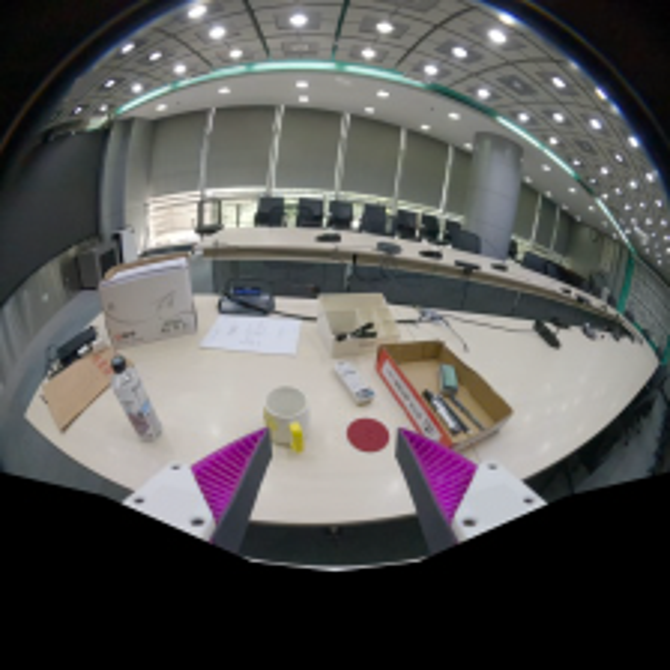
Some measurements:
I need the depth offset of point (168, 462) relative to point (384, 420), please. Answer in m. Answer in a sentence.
I'd say -0.18 m.
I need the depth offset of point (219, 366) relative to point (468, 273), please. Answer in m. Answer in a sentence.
I'd say -1.45 m.
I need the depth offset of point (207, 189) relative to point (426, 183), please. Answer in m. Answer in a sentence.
I'd say -1.02 m.
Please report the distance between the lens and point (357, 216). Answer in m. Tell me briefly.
About 5.26 m from the camera.
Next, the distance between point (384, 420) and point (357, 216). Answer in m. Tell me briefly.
5.44 m
